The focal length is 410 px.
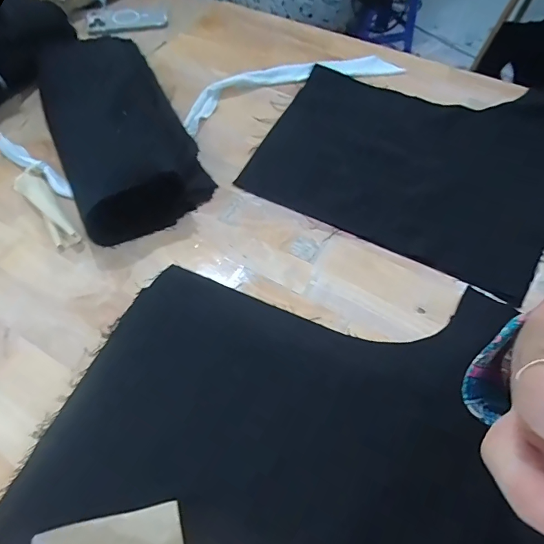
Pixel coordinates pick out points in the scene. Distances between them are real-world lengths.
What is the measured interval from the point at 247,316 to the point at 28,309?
25.3 centimetres

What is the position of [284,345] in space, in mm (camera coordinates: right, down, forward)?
(13, 79, 435)

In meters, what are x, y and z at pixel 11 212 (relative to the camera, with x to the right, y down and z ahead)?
(-0.356, -0.081, 0.554)

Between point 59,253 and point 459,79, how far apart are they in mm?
684

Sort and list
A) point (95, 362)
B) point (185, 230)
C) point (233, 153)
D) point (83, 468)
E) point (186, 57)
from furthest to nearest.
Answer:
point (186, 57) > point (233, 153) > point (185, 230) > point (95, 362) > point (83, 468)

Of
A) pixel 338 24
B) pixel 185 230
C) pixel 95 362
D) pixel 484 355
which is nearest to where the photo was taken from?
pixel 484 355

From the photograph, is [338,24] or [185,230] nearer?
[185,230]

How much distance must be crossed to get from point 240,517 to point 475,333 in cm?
30.5

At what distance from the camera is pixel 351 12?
1.05m

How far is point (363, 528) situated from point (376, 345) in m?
0.17

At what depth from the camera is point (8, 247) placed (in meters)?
0.53

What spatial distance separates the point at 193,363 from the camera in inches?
16.41

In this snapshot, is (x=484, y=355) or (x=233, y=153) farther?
(x=233, y=153)

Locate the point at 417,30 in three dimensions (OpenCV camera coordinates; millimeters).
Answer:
(827, -1380, 2318)

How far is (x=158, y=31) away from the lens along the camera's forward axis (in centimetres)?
83.2

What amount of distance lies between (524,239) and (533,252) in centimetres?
2.1

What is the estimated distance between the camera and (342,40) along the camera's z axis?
74.7 centimetres

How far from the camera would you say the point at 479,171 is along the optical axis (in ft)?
1.83

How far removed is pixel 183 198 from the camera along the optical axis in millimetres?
545

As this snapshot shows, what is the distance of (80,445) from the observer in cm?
37.2

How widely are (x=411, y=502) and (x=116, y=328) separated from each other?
0.34 metres

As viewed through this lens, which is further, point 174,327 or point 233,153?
point 233,153

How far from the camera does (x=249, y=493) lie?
14.40 inches
